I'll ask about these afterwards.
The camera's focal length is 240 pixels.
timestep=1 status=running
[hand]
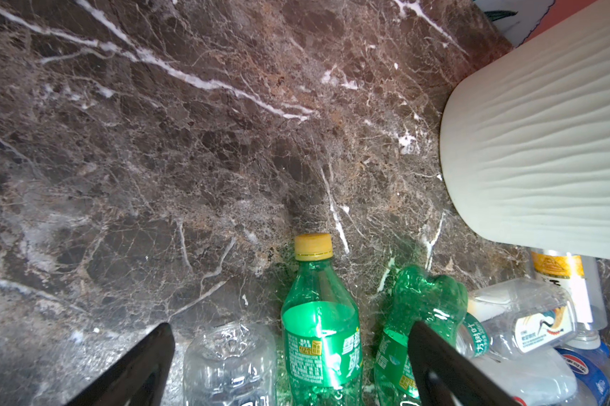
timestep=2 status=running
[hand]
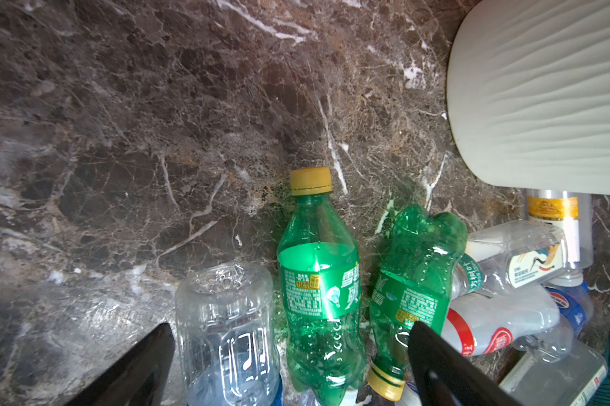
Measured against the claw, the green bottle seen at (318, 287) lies right.
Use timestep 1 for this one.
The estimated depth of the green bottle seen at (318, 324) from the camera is 168 mm.
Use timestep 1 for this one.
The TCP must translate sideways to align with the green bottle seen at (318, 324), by 22 mm right.
